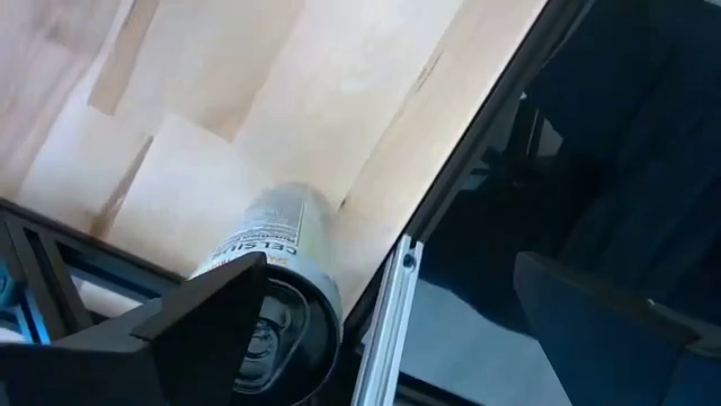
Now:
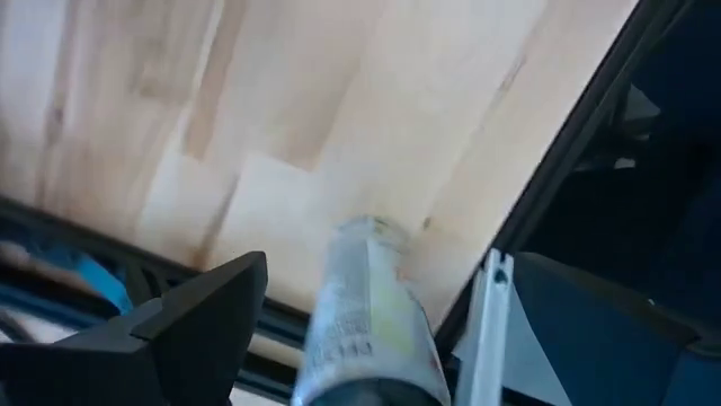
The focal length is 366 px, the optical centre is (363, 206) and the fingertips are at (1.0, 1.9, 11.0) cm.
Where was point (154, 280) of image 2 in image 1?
[39, 241]
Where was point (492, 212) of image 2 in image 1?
[405, 200]
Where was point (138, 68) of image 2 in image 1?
[47, 7]
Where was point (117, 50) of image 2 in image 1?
out of view
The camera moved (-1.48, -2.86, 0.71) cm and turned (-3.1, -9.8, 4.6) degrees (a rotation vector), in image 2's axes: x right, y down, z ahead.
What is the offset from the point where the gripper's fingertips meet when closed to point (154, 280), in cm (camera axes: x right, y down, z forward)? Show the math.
In image 1: (39, 241)
Lens distortion: small
Without the rotation = (39, 241) rotated by (3.1, 9.8, -4.6) degrees = (140, 238)
Parallax in y = 238 - 280 = -42 px
Pixels from centre = 238 - 206 = 32 px
Depth = (focal length · move down - pixels from centre · move ahead) / parallax = (366 · (-2.86) - 32 · 0.71) / (-42) = (-1046.76 - 22.72) / (-42) = -1069.48 / (-42) = 25.5 cm
Right of the camera = (x - centre x) · depth / focal length = (154 - 363) · 25.5 / 366 = -14.6 cm
Down from the camera = (y - centre y) · depth / focal length = (280 - 206) · 25.5 / 366 = 5.2 cm
Offset = (right, down, depth) - fingertips = (-14.6, 5.2, 25.5) - (1.0, 1.9, 11.0) = (-15.6, 3.3, 14.5) cm
Between the fingers? no
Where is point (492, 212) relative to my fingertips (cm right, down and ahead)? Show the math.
In image 1: (405, 200)
Lens distortion: small
Without the rotation = (405, 200) rotated by (3.1, 9.8, -4.6) degrees = (469, 174)
Parallax in y = 174 - 212 = -38 px
Pixels from centre = 174 - 206 = -32 px
Depth = (focal length · move down - pixels from centre · move ahead) / parallax = (366 · (-2.86) - (-32) · 0.71) / (-38) = (-1046.76 - (-22.72)) / (-38) = -1024.04 / (-38) = 26.9 cm
Right of the camera = (x - centre x) · depth / focal length = (492 - 363) · 26.9 / 366 = 9.5 cm
Down from the camera = (y - centre y) · depth / focal length = (212 - 206) · 26.9 / 366 = 0.4 cm
Offset = (right, down, depth) - fingertips = (9.5, 0.4, 26.9) - (1.0, 1.9, 11.0) = (8.5, -1.5, 15.9) cm
Between the fingers? no
